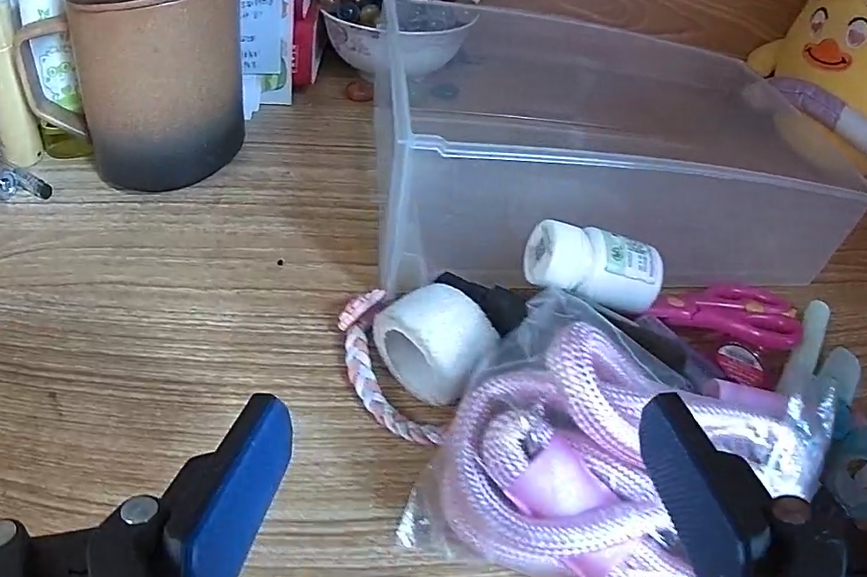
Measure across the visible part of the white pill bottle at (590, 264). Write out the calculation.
Actual size ≈ 5.6 cm
Opposite edges: (526, 245), (662, 286)
Size in the image = √((662 - 526)² + (286 - 245)²) = 142 px
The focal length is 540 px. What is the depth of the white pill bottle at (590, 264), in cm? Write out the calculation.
Depth = focal length × actual size / size in the image = 540 × 5.6 / 142 = 21.3 cm
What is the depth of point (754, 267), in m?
0.256
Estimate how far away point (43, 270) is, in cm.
19.2
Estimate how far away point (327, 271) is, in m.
0.227
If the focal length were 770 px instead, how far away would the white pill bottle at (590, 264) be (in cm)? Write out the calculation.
Depth = focal length × actual size / size in the image = 770 × 5.6 / 142 = 30.4 cm
